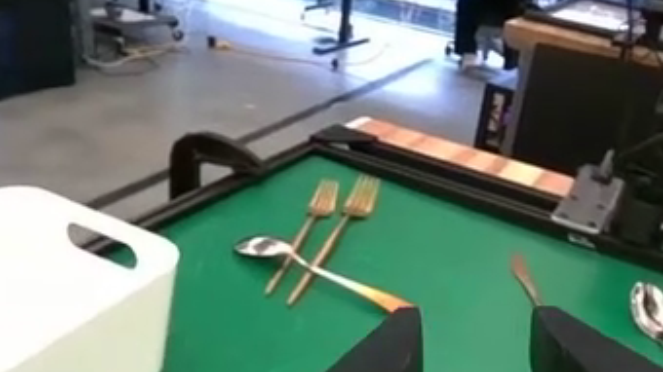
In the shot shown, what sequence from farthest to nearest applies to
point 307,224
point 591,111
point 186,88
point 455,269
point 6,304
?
point 186,88
point 591,111
point 307,224
point 455,269
point 6,304

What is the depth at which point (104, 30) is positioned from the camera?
4177 mm

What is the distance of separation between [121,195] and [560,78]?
5.320 feet

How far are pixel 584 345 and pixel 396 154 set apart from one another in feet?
2.206

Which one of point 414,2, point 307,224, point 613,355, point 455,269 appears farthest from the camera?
point 414,2

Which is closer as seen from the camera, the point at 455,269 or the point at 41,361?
the point at 41,361

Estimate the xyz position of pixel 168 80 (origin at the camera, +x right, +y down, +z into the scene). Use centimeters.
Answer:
(-90.4, -59.1, 379.6)

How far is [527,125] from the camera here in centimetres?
187.9

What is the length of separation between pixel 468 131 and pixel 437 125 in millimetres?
179

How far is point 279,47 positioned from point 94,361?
15.018 feet

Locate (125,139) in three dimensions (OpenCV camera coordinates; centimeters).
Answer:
(-89.5, -20.1, 296.6)

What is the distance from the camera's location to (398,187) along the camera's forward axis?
68.7 cm

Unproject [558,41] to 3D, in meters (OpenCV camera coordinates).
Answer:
(0.654, -0.416, 1.772)

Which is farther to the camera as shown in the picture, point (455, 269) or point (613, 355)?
point (455, 269)

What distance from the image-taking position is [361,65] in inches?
180.38

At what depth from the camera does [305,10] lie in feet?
17.302

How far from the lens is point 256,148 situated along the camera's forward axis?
2.987 m

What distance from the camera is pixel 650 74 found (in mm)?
1646

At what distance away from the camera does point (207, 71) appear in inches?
158.84

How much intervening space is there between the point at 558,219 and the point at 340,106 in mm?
3131

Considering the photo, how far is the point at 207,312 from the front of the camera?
1.514ft

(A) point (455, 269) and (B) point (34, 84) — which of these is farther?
(B) point (34, 84)

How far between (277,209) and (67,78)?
3279 mm
